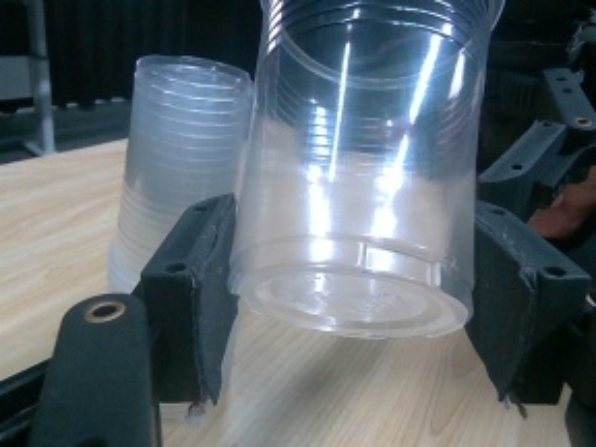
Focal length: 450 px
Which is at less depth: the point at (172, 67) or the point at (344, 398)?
point at (172, 67)
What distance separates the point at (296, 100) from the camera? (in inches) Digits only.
3.4
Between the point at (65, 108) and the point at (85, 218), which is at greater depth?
point at (65, 108)
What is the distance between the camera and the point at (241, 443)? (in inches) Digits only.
9.7
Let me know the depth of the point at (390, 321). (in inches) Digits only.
3.6
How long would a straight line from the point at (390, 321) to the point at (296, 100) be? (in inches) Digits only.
1.9
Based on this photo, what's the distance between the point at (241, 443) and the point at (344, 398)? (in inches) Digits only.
2.9
